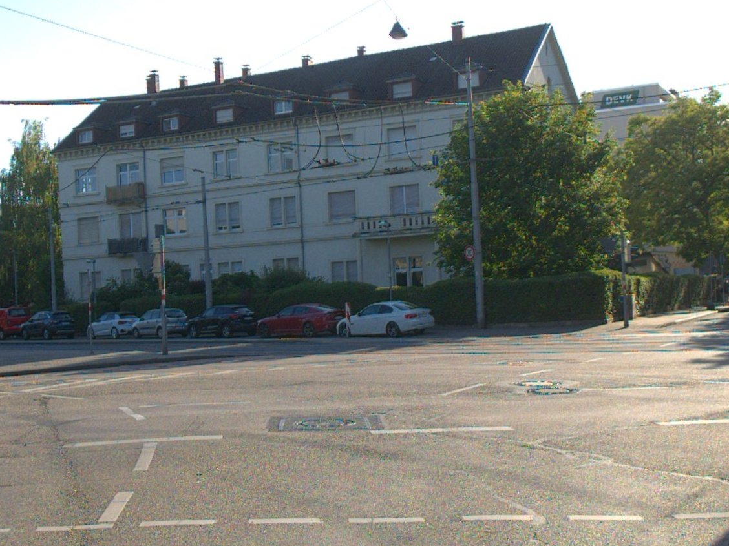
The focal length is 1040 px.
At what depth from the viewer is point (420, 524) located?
6.81 m

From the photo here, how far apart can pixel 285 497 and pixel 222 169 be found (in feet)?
215

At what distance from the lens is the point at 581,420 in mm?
11451

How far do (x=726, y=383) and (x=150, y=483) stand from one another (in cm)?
970

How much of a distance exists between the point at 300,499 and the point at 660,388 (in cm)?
847

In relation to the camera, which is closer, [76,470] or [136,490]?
[136,490]

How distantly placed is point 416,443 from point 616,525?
3.49m

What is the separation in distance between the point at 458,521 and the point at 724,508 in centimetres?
188

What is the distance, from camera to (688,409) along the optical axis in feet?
40.6

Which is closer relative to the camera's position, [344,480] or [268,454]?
[344,480]

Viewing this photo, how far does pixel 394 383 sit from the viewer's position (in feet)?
53.1

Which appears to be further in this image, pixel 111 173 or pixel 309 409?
pixel 111 173

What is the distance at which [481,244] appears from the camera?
4776 cm

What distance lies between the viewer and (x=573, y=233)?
154ft

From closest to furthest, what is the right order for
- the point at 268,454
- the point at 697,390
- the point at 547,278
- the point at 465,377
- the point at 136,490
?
the point at 136,490 < the point at 268,454 < the point at 697,390 < the point at 465,377 < the point at 547,278

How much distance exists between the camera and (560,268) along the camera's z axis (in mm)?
47013

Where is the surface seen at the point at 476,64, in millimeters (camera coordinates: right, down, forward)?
(7189, -12842, 67998)

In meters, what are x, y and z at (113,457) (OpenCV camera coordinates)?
(-2.35, 1.65, 9.62)

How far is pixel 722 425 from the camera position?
11.0m

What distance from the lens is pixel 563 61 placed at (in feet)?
237

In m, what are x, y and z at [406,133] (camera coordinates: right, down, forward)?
(2.61, -8.43, 66.45)

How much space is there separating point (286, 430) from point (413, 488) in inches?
137

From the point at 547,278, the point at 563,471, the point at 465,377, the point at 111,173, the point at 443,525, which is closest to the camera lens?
the point at 443,525
